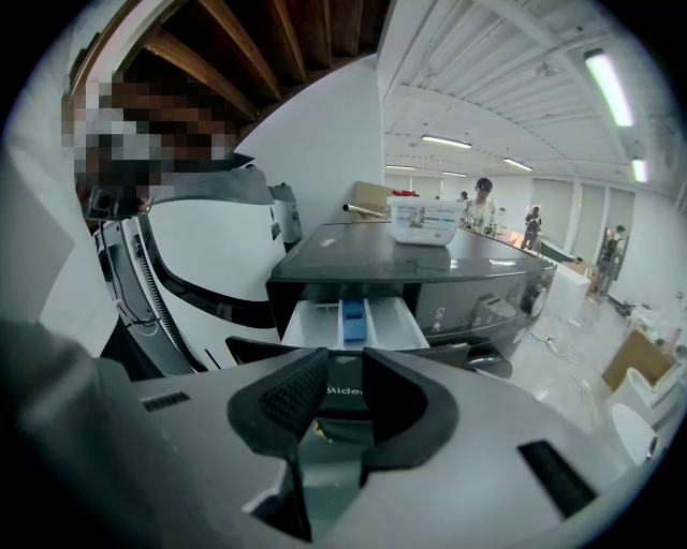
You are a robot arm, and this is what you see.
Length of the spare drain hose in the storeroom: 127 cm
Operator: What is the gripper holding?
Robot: Nothing, its jaws are open
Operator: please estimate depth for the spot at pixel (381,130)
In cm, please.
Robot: 120.6 centimetres
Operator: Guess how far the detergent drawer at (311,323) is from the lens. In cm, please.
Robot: 20.3 centimetres
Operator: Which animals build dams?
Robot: Beavers build dams out of branches and mud.
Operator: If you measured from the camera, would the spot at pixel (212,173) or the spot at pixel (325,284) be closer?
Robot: the spot at pixel (325,284)
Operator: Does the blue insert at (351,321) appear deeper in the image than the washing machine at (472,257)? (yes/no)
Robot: no
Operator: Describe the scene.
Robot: A gripper faces a dark washing machine with its detergent drawer pulled open and a white plastic tub on top. Behind it is a bright white room with ceiling lights and a few people. Wooden beams show at the upper left.
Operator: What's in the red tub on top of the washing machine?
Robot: The tub is white, not red; its contents aren't clear
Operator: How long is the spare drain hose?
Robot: 127 cm
